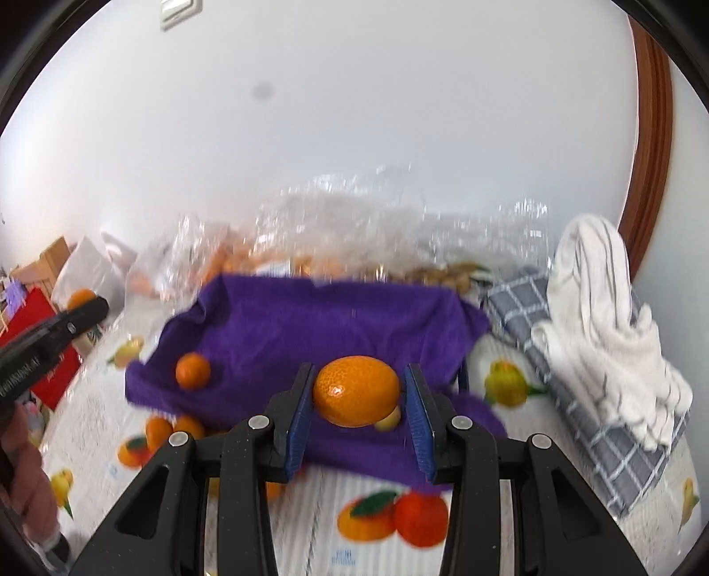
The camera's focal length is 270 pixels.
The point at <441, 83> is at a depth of 27.0 centimetres.
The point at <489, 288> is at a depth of 31.7 centimetres.
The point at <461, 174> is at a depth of 34.8 centimetres.
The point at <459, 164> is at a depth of 34.0 centimetres.
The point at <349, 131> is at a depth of 32.9 centimetres.
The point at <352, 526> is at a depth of 15.2 centimetres.
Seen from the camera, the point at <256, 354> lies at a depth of 28.4 centimetres.
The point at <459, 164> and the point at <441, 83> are 12.4 centimetres apart.
